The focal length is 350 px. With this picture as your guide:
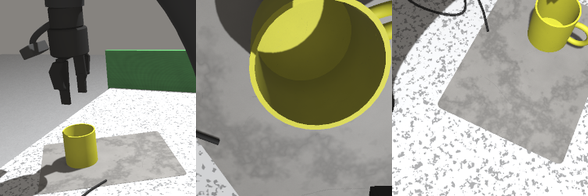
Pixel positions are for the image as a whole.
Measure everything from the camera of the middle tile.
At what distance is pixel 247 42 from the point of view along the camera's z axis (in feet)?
0.887

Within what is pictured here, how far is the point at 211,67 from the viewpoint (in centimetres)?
27.5

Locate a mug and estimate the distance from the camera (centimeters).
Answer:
(324, 52), 27.6 centimeters

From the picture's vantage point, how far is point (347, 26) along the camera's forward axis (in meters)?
0.269

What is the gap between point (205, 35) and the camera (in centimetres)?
26.5

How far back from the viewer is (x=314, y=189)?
33.0 cm

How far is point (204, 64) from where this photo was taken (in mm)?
273
